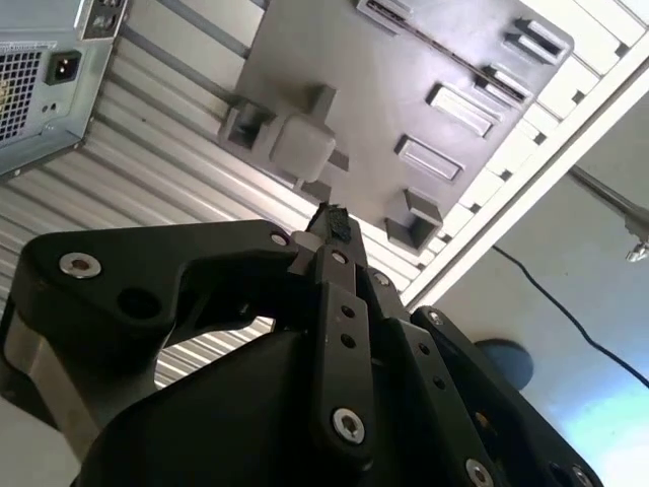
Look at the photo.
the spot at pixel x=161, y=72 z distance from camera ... 0.333 m.
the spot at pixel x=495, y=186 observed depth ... 0.361 m.
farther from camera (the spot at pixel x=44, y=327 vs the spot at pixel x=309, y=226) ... The spot at pixel x=309, y=226.
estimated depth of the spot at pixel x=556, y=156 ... 0.346 m.
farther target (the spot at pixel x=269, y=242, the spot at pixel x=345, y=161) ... The spot at pixel x=345, y=161.
